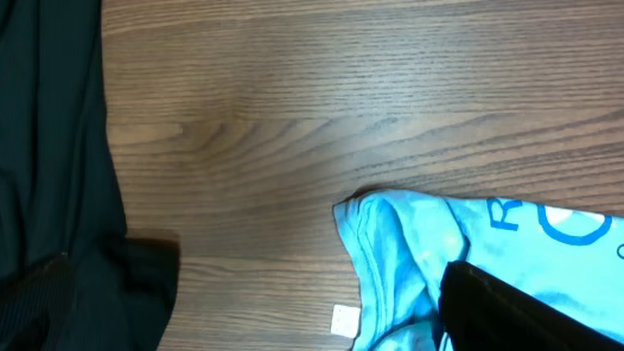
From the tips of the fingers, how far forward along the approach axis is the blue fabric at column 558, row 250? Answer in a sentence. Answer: Along where the gripper points, the separation between its tips and the blue fabric is 0.17 meters.
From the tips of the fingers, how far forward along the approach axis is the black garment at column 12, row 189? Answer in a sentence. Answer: Along where the gripper points, the separation between its tips and the black garment at column 12, row 189 is 0.23 meters.
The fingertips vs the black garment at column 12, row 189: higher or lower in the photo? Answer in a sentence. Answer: In the photo, the fingertips appear lower than the black garment at column 12, row 189.
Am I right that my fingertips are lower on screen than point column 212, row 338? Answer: No.
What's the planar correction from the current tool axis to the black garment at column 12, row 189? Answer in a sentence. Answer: Aligning the claw with the black garment at column 12, row 189 in the end effector's frame takes 0.23 meters left and 0.13 meters down.
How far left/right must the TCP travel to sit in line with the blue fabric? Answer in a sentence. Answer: Taken left-right from the claw, the blue fabric is located 0.24 meters right.
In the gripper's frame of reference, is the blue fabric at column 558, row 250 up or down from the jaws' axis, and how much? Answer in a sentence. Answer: The TCP, moving up or down in the gripper frame to center on the blue fabric at column 558, row 250, needs to go 0.15 meters down.
